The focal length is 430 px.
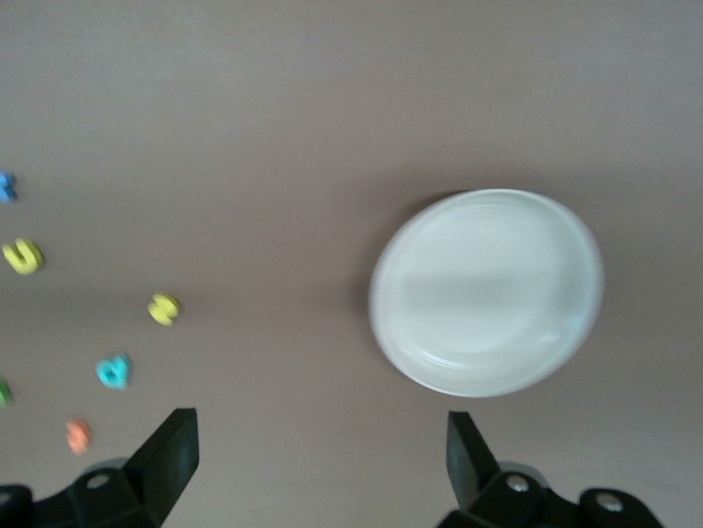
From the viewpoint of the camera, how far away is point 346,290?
39.1cm

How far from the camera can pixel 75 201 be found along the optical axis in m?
0.360

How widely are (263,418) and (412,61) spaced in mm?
364

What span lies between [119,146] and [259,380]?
0.246m

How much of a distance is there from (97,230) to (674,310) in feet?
1.765

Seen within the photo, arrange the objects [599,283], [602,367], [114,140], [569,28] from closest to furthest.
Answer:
[569,28] < [114,140] < [599,283] < [602,367]

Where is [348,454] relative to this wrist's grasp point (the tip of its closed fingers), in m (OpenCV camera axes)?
(0.005, 0.144, 0.293)

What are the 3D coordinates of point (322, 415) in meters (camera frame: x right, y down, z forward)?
(-0.033, 0.154, 0.439)

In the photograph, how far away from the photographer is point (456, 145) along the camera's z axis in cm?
34.9

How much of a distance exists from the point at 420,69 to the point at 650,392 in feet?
1.297

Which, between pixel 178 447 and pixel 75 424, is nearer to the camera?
pixel 178 447

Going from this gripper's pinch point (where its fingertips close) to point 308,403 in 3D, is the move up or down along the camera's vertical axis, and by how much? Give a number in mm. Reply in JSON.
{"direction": "down", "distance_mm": 80}

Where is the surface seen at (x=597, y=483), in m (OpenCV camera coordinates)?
(0.274, 0.246, 0.475)

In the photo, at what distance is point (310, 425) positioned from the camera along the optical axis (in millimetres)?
443

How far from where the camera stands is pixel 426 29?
32.0cm

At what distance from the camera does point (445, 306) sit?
393mm

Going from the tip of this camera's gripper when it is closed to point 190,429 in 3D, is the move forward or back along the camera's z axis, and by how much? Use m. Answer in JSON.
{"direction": "back", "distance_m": 0.020}

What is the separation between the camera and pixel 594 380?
42.9 centimetres

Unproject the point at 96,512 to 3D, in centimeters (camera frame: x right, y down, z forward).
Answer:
(-5.8, 5.5, 9.5)

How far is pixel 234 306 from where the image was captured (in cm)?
39.5

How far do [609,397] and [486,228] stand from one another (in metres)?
0.236

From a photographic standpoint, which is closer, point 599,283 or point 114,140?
point 114,140

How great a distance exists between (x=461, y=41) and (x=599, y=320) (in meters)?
0.284

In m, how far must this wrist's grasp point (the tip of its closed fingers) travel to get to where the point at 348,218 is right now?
0.228

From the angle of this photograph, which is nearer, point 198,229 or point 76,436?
point 198,229

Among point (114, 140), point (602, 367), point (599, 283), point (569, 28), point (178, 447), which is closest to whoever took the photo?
point (178, 447)

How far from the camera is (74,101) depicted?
13.12 inches
